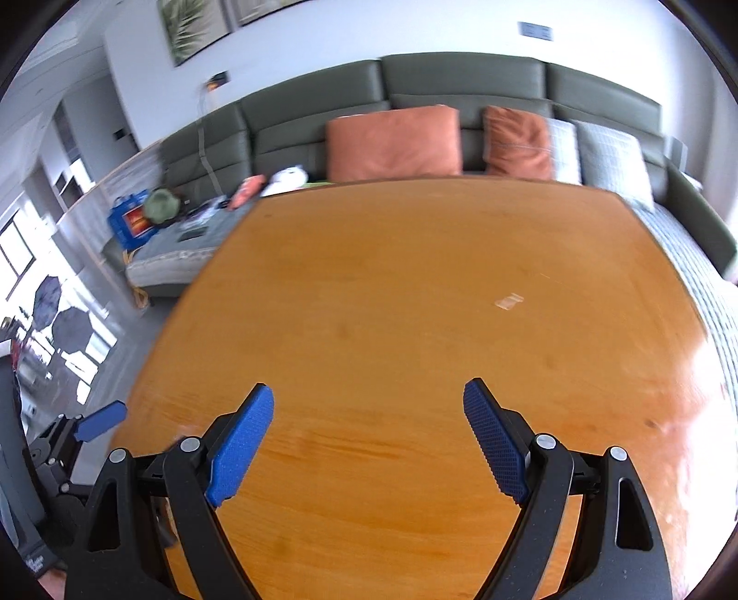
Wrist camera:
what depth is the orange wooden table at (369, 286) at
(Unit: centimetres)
The distance between the lens and the orange wooden table at (369, 286) is 30.4 cm.
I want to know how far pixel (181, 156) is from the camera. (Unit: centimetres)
Pixel (181, 156) is at a depth of 134.5 cm.
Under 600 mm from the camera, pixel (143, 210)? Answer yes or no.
No.
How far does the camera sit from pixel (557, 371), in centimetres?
Relative to the camera, pixel (557, 371) sits at a depth of 19.8 cm.
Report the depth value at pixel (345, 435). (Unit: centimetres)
Measured from the camera, pixel (345, 435) is 20.4 cm away.
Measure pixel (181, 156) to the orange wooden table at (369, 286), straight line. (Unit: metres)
The estimated distance from the orange wooden table at (369, 286) to pixel (181, 156) is 1.882 m.
